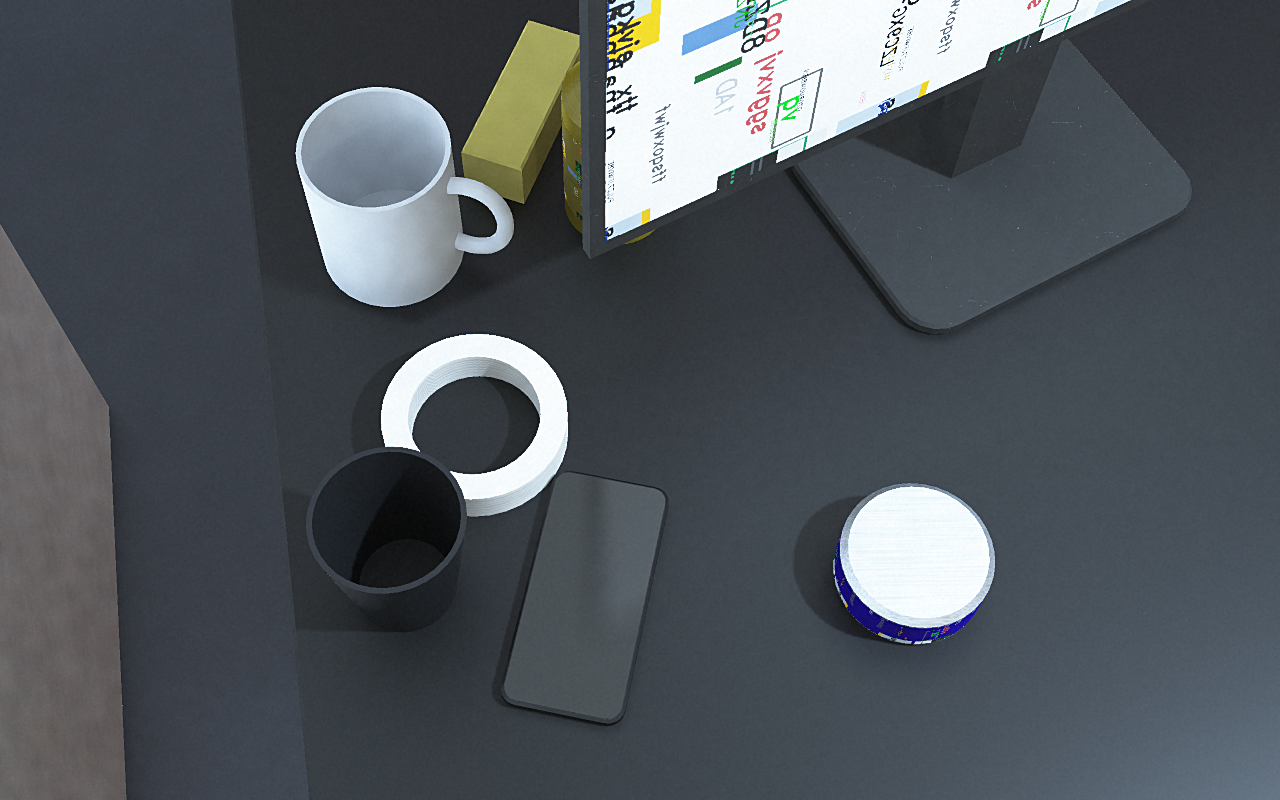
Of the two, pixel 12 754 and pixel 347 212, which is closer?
pixel 347 212

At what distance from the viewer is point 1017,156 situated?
3.325 ft

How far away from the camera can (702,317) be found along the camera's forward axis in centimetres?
96.3

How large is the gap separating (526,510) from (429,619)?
3.45 inches

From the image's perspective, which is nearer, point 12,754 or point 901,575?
point 901,575

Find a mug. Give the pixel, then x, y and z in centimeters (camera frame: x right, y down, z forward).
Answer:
(386, 169), at (-15.7, -14.3, 97.8)

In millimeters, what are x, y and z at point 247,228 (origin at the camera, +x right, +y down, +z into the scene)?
(-454, -198, 1820)

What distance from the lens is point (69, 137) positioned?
1874mm

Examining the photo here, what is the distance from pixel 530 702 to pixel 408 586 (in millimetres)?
107

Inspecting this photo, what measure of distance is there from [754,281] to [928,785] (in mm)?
323

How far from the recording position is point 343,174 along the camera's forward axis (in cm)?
96.3

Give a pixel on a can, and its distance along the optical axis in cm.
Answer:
(913, 563), 85.3 cm

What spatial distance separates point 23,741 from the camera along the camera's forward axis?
1.23 m

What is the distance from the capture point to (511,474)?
884 mm

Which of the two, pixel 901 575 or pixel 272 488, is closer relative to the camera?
pixel 901 575

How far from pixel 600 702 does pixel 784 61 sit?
34.7cm

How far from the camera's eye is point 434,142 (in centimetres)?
93.2

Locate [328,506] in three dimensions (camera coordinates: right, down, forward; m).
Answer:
(-0.161, 0.055, 0.816)

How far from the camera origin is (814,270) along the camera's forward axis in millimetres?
981
